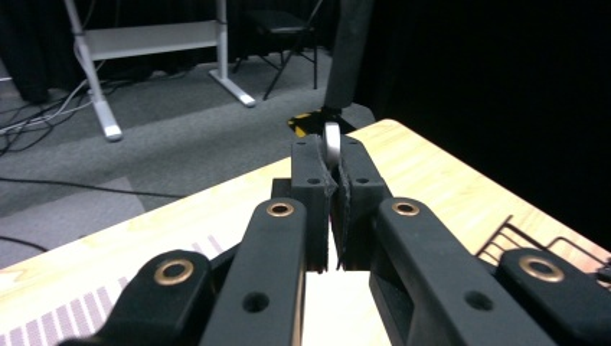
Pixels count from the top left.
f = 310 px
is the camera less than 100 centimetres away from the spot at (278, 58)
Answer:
No
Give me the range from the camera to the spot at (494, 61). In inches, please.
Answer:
41.2 inches
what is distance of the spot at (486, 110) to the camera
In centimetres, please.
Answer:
112.1 centimetres
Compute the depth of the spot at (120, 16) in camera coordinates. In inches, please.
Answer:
67.9 inches
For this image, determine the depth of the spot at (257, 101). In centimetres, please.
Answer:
205.9 centimetres
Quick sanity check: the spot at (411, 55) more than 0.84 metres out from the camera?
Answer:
Yes
